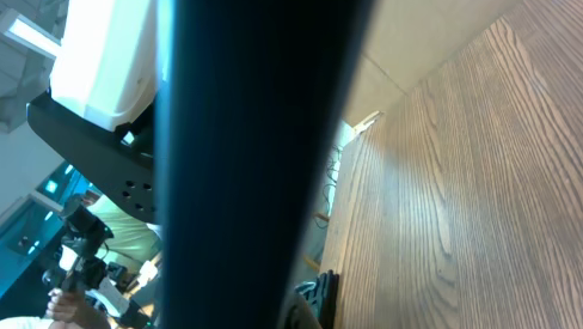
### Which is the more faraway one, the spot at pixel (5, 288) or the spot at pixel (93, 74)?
The spot at pixel (5, 288)

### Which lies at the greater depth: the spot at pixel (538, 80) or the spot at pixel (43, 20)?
The spot at pixel (43, 20)

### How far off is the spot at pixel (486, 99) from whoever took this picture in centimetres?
58.0 cm

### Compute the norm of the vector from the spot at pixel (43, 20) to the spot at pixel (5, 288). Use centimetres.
266.2 cm

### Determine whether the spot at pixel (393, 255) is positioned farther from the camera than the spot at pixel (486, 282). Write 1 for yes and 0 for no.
1

